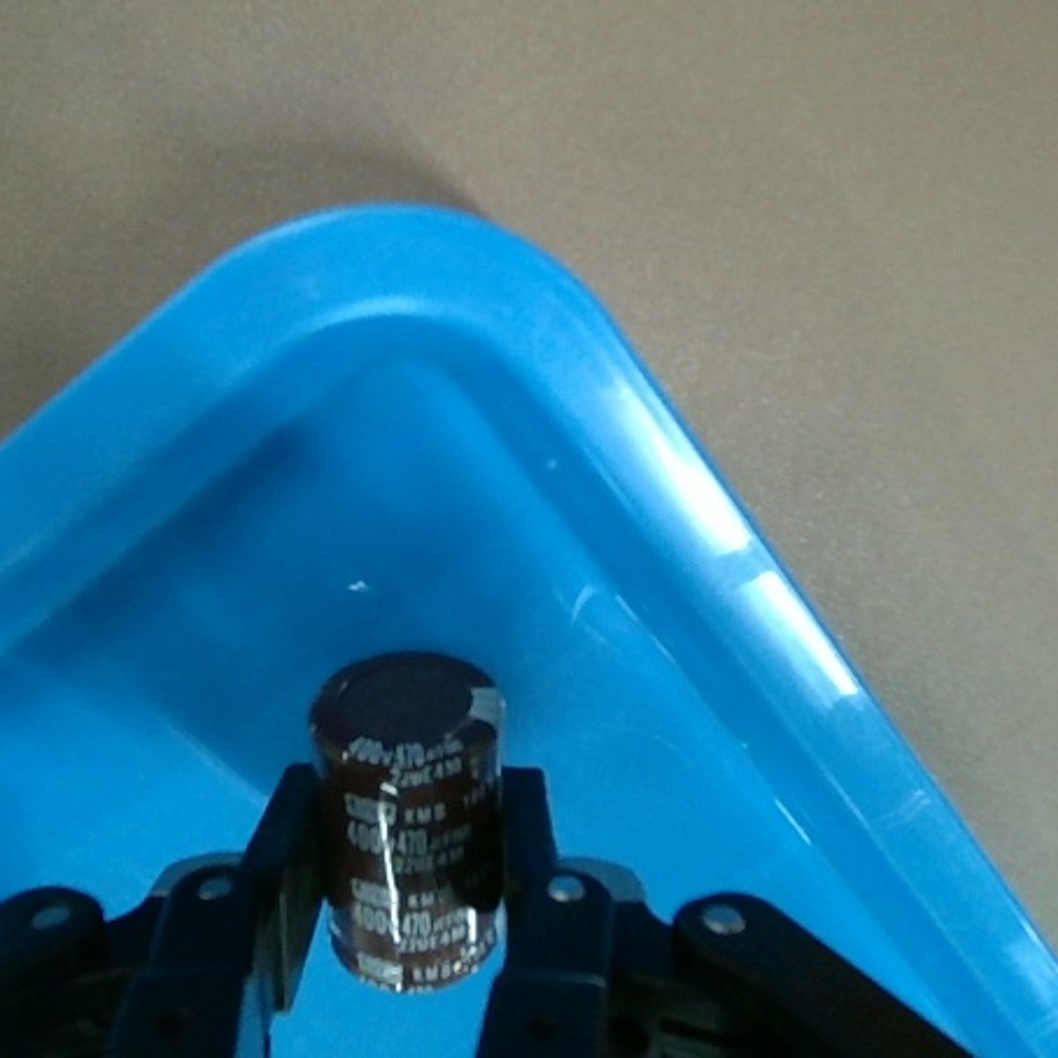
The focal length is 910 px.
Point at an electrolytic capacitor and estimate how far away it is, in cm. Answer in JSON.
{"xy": [408, 821], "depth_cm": 13.2}
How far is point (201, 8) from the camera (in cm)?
12.9
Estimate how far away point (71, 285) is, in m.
0.140
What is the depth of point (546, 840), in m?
0.134
